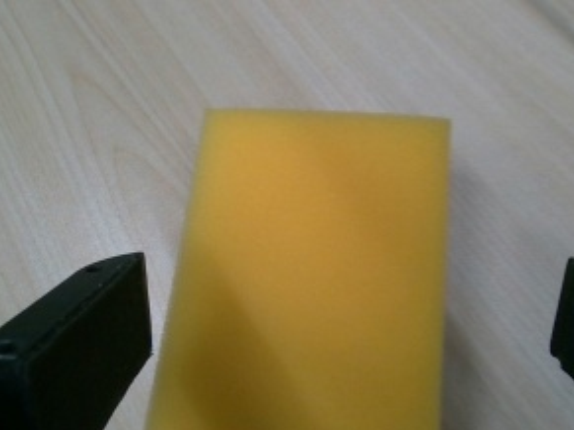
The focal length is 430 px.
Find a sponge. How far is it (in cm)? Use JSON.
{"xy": [310, 296], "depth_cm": 10.9}
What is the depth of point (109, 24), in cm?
17.8
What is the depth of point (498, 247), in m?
0.137
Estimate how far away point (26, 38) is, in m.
0.180
